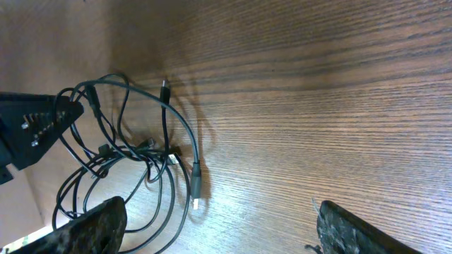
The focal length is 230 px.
<question>How much does the wrist need to advance for the fingertips to be even with the small plug at pixel (195, 183)? In millimetres, please.</question>
<answer>About 121 mm along the axis.</answer>
<question>Lateral offset direction of the small plug at pixel (195, 183) relative to the TCP: left or right?</question>
<answer>left</answer>
